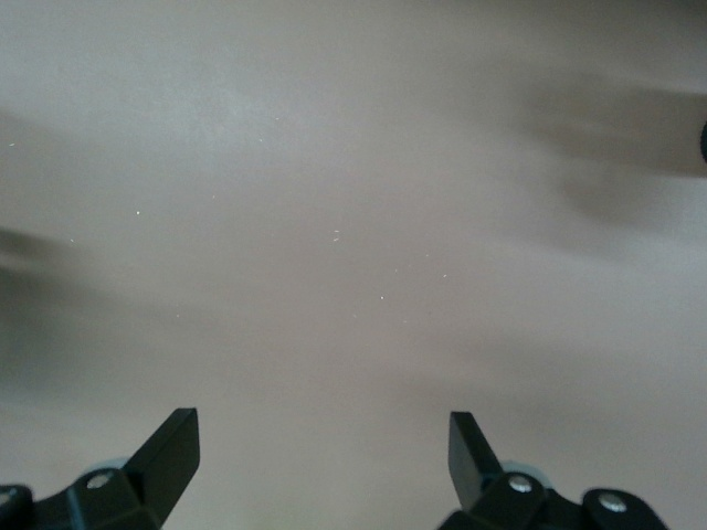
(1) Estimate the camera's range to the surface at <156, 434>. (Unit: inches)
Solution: 5.1in.
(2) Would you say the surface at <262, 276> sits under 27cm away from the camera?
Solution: Nope.
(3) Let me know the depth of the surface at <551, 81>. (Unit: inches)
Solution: 20.3in.
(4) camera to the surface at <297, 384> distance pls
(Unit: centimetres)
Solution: 59.1cm.
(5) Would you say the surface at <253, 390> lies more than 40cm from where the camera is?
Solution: Yep.
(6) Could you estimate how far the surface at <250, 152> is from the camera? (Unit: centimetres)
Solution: 55.0cm.
